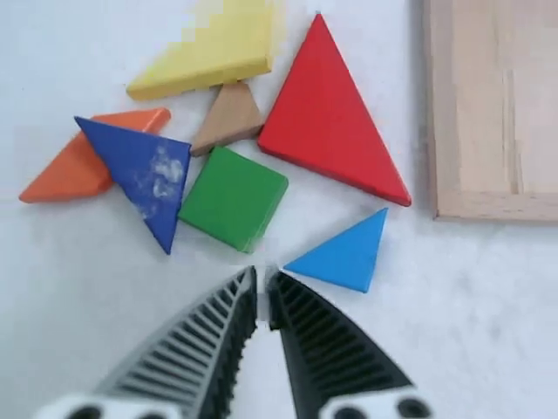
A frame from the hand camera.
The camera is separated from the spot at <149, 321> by 0.165 meters.
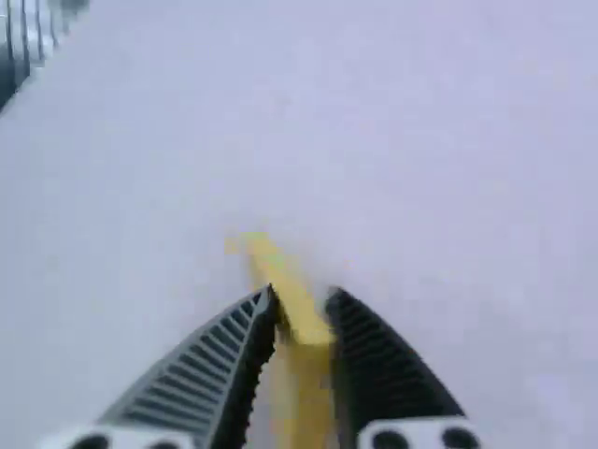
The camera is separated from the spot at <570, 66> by 0.101 meters.
